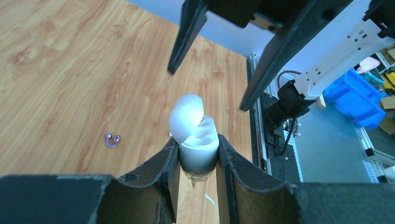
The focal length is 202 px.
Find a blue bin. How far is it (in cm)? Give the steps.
Position in the image: (356, 95)
Edges: (345, 115), (370, 84)
Apparent size = sqrt((370 - 345)**2 + (115 - 84)**2) = 40 px
True size ~ 17.0 cm
Depth = focal length * true size / apparent size = 202 * 17.0 / 40 = 85.8 cm
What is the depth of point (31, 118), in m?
0.352
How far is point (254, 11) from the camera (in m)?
0.168
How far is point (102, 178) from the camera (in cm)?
3.5
